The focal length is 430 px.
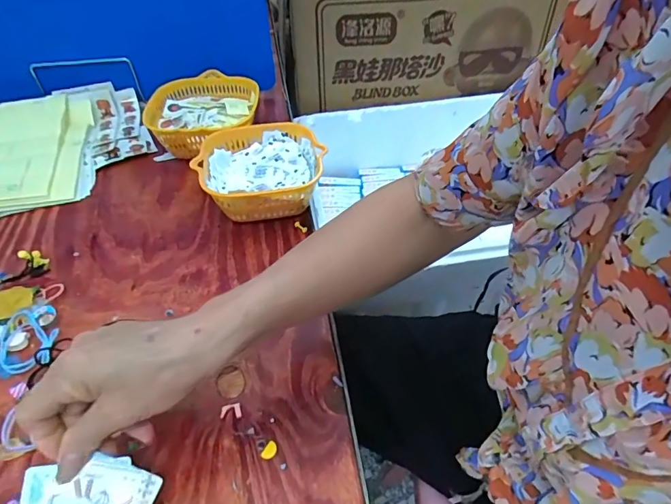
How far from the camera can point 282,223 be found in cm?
50.2

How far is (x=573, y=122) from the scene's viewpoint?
240 mm

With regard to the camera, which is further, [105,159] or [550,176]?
[105,159]

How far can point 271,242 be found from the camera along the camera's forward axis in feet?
1.597

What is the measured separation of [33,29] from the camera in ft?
1.818

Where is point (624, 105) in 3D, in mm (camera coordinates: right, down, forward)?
(131, -66, 194)

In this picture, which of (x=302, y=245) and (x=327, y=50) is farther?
(x=327, y=50)

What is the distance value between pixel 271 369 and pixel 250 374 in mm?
18

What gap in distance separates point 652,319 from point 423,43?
0.725m

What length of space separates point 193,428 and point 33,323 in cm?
18.8

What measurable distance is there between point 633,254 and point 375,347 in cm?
35.4

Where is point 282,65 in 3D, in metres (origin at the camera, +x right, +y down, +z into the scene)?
(-0.100, -0.349, 0.803)

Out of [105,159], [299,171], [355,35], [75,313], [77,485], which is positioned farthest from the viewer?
[355,35]

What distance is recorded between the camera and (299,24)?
758 millimetres

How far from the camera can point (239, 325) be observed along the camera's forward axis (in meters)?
0.291

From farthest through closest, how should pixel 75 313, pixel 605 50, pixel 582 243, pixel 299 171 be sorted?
pixel 299 171 > pixel 75 313 > pixel 582 243 > pixel 605 50

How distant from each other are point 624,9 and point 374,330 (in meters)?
0.415

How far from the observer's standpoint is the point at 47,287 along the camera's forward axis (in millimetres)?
437

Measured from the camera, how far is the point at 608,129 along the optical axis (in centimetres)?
20.1

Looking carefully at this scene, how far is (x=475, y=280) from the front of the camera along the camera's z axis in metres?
0.617

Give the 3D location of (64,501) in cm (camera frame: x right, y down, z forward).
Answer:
(-17.1, 15.8, 27.2)

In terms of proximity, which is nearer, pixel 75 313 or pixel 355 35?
pixel 75 313

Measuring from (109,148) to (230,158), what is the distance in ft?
0.619
